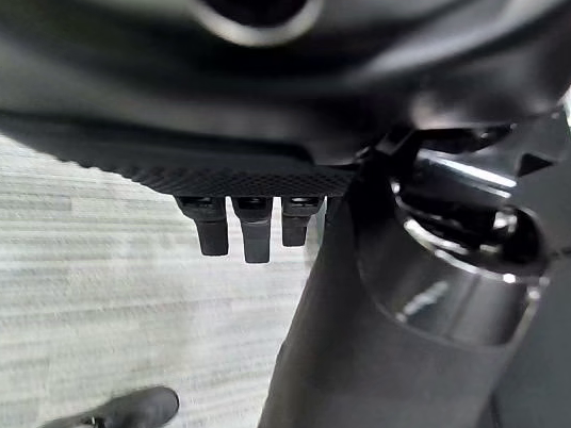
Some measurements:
(1) Where along the depth axis is pixel 403,307, counting from the camera?
Solution: 6.7 centimeters
(2) From where the camera stands, is pixel 31,399 or pixel 400,230 closer?
Solution: Pixel 400,230
(3) In terms of distance to the camera, which is greater: pixel 421,180 or pixel 391,31?
Solution: Pixel 421,180
(4) Distance of pixel 490,296 from the lens?
Solution: 6.1 centimeters
(5) Say the depth of pixel 473,207.
Solution: 6.9 centimeters
